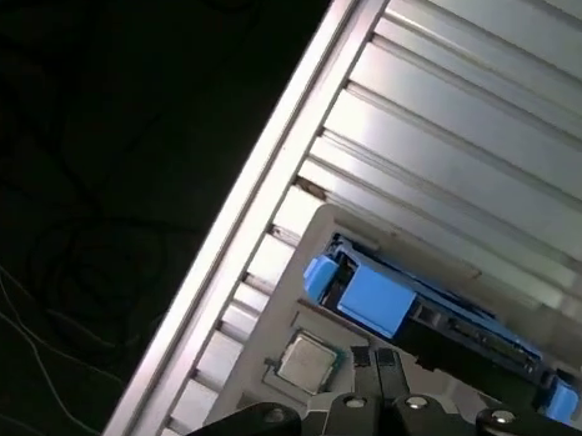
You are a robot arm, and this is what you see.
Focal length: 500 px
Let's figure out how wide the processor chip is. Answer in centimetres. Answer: Around 3.5cm
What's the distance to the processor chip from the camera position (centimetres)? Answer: Around 33.8cm
